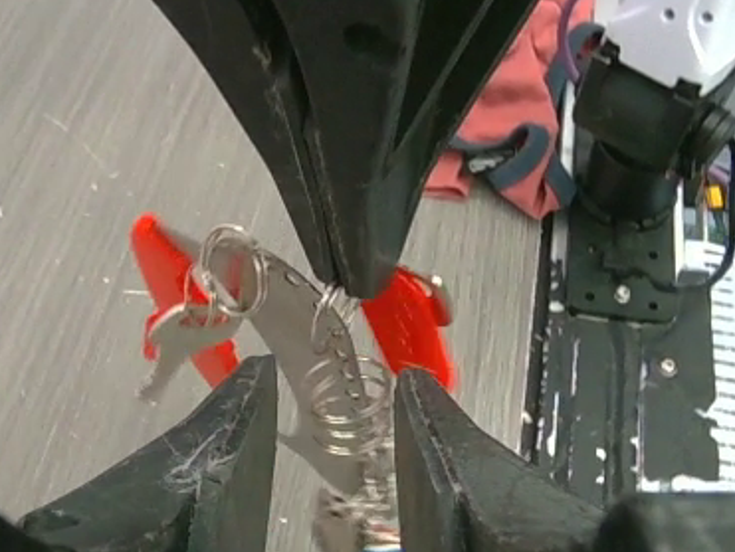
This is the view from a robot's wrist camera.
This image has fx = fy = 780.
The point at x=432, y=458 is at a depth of 95 millimetres.
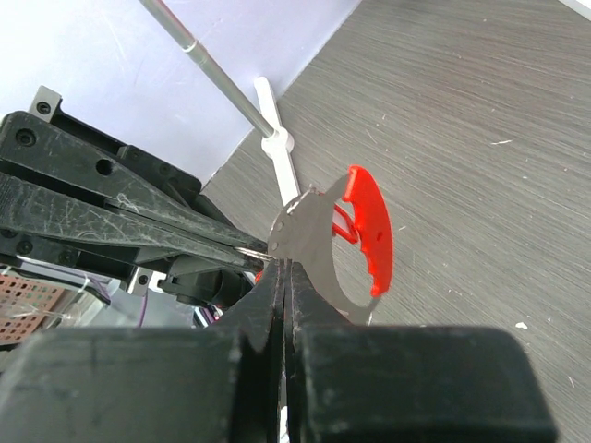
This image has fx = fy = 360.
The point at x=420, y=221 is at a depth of 502 millimetres.
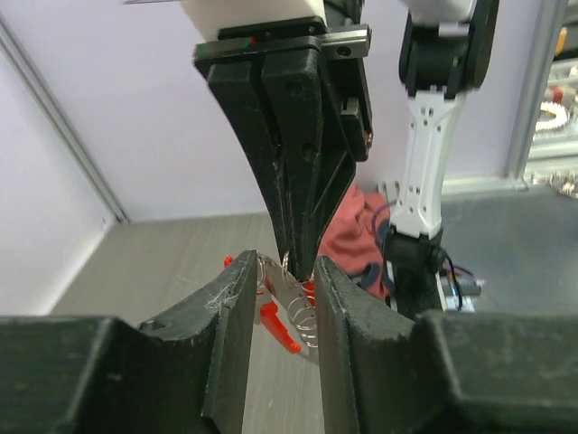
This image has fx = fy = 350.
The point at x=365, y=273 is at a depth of 634 millimetres.
